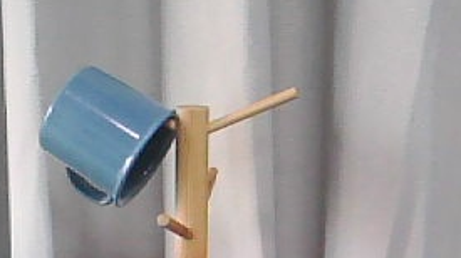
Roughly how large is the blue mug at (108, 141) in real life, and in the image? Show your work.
True size ≈ 8.2 cm
Edges: (49, 108), (155, 168)
Size in the image = √((155 - 49)² + (168 - 108)²) = 122 px
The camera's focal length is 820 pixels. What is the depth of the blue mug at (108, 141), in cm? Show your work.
Distance from the camera = focal length · true size / size in the image = 820 · 8.2 / 122 = 55.1 cm
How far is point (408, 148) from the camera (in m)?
0.62
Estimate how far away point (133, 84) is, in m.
0.69
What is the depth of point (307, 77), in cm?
65.7
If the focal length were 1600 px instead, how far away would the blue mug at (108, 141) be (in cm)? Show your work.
Distance from the camera = focal length · true size / size in the image = 1600 · 8.2 / 122 = 107.5 cm
